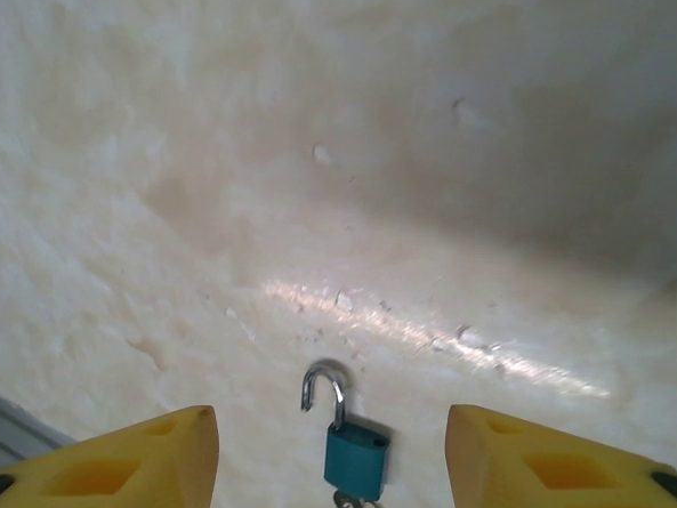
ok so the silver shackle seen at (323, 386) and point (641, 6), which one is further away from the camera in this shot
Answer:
The silver shackle seen at (323, 386), by depth.
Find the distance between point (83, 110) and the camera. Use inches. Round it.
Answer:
8 in or so.
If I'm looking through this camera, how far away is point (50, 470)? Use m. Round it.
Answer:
Approximately 0.06 m.
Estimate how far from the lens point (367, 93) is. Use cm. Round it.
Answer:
Around 15 cm.
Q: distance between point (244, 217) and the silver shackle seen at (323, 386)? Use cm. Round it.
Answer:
roughly 8 cm
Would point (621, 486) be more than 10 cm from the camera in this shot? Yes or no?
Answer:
no
